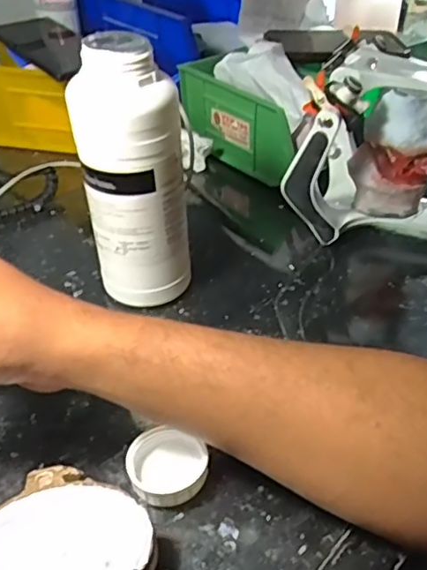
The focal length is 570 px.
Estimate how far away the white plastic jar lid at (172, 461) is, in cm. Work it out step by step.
Endpoints: (125, 464), (209, 464)
True size ~ 4.9 cm
Size in pixels = 209 - 125 = 84 px
Depth = focal length * true size / size in pixels = 570 * 4.9 / 84 = 33.2 cm
